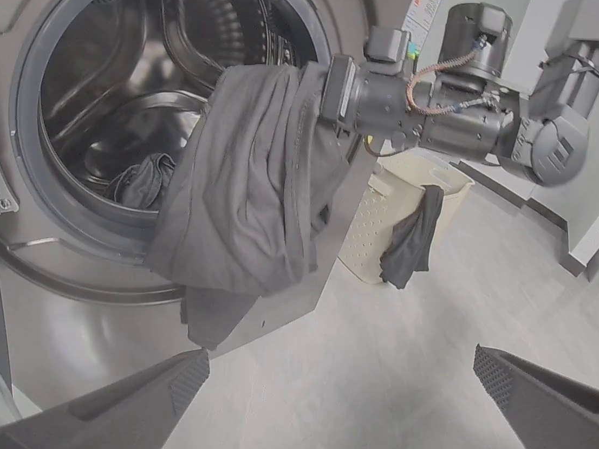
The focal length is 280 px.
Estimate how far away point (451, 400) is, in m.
0.56
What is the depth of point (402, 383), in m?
0.57
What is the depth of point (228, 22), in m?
0.45
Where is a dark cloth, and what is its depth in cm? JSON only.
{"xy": [411, 240], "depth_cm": 66.3}
